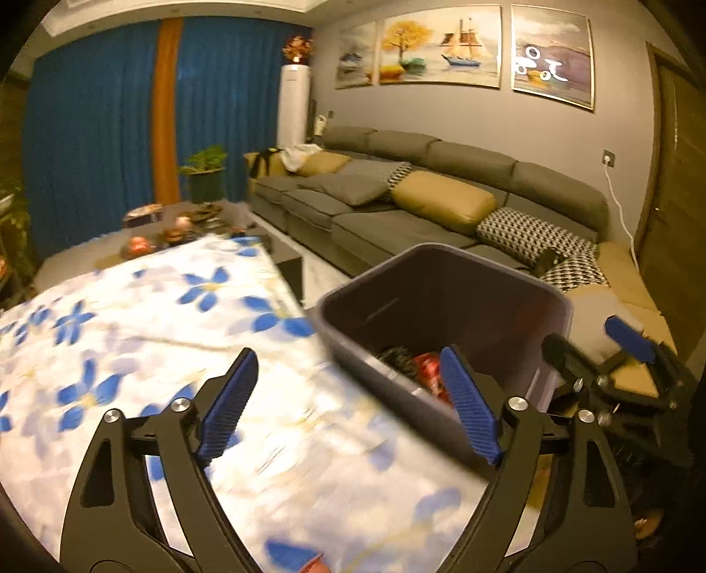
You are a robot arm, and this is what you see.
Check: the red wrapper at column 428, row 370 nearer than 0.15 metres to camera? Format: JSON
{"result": false}

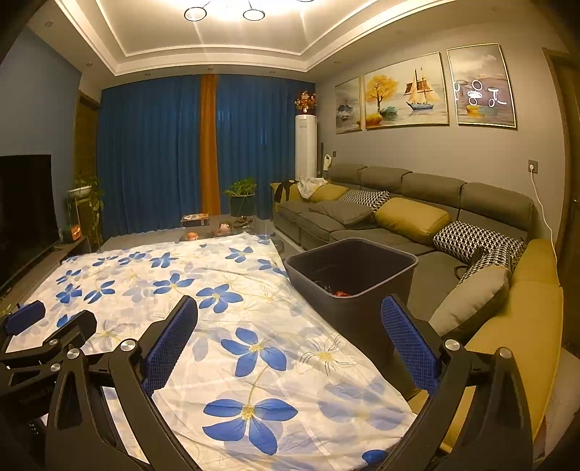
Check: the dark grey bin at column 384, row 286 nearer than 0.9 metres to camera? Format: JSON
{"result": true}

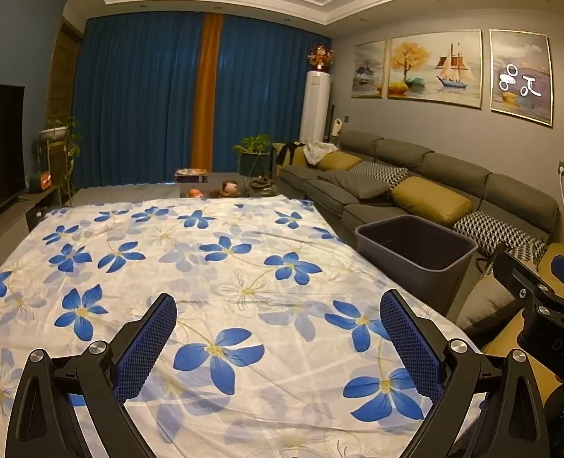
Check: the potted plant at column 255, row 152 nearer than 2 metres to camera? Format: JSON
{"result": true}

